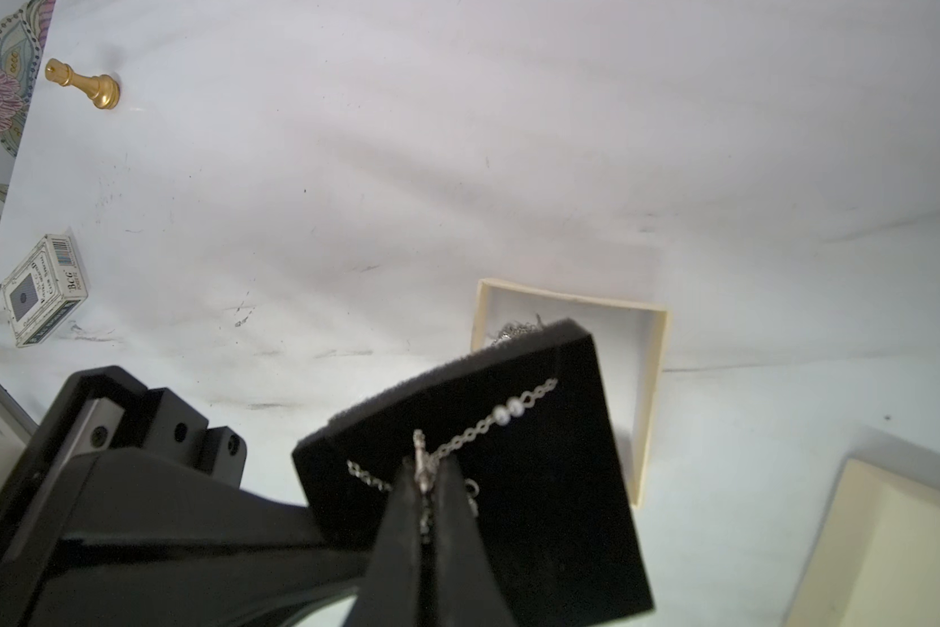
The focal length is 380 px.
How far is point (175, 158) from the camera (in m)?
0.325
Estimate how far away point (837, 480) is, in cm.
16.8
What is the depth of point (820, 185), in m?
0.175
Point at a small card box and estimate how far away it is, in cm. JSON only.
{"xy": [42, 289], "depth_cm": 35.5}
